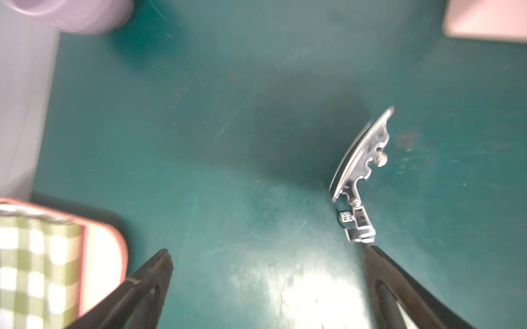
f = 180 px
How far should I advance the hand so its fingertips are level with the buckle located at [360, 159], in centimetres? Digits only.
7.7
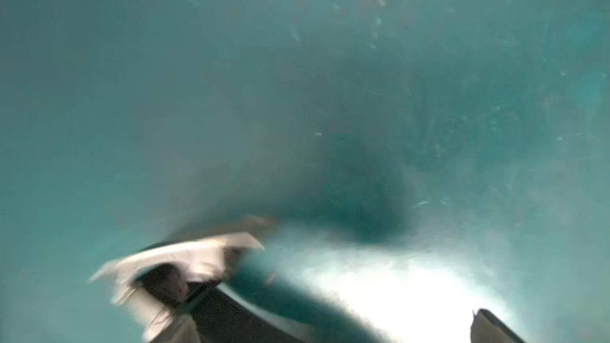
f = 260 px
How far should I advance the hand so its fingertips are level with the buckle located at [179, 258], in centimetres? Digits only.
4.8
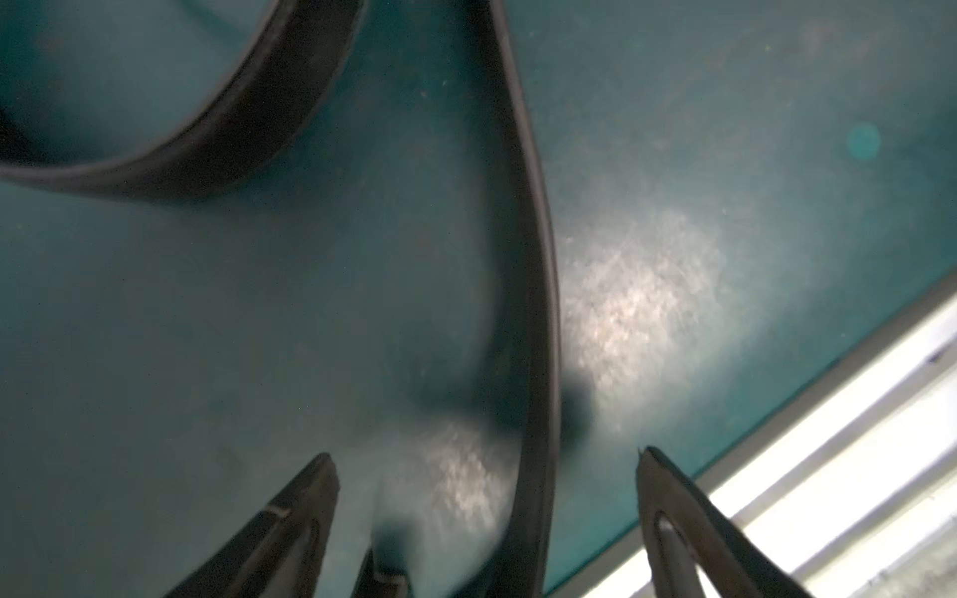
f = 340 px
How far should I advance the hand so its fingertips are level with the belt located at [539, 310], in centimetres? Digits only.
3.3
